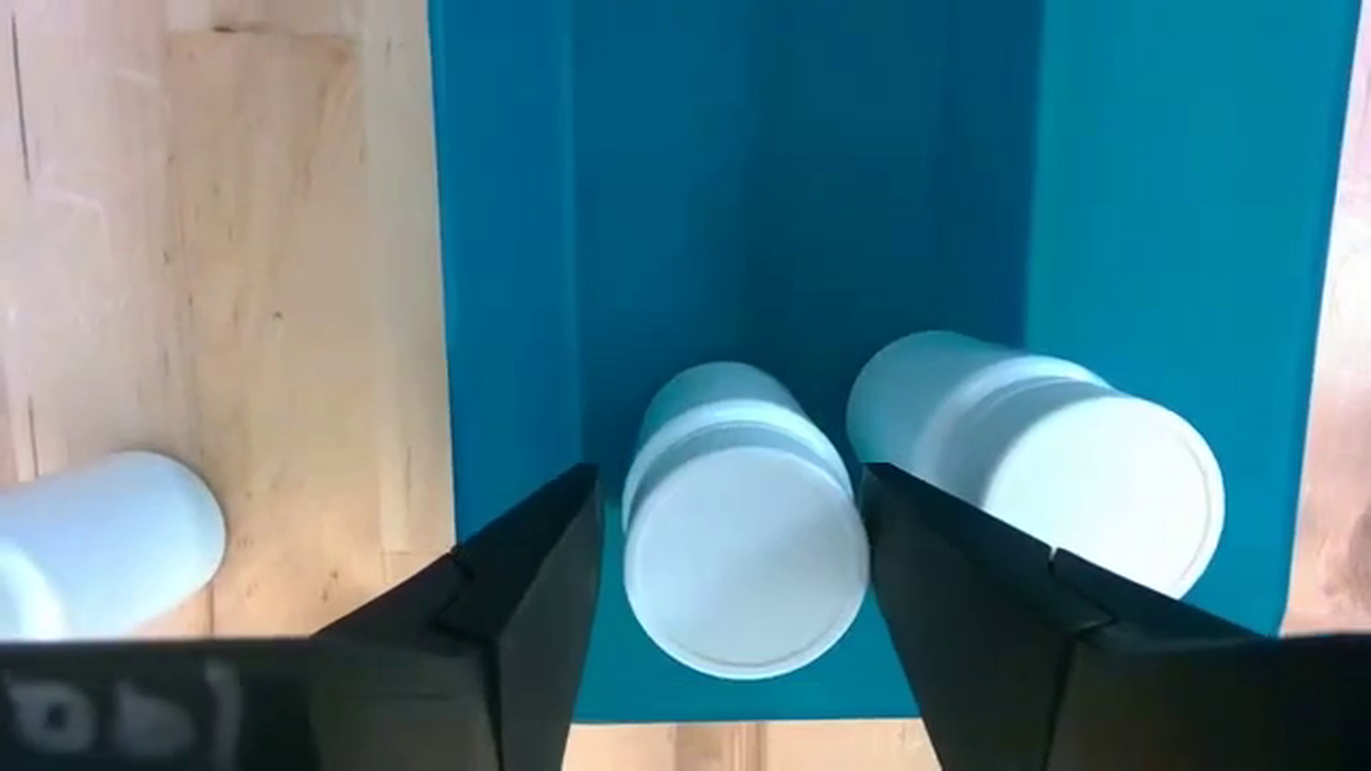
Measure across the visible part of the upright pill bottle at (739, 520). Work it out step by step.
True size ≈ 3.3 cm
Endpoints: (621, 527), (858, 514)
Size in pixels = √((858 - 621)² + (527 - 514)²) = 237 px
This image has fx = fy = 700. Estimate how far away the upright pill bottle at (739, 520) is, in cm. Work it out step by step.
Depth = focal length · true size / size in pixels = 700 · 3.3 / 237 = 9.7 cm
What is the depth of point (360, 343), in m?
0.165
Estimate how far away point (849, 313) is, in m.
0.165
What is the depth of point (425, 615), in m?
0.063
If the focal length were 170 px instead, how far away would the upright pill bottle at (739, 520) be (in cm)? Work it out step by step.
Depth = focal length · true size / size in pixels = 170 · 3.3 / 237 = 2.4 cm
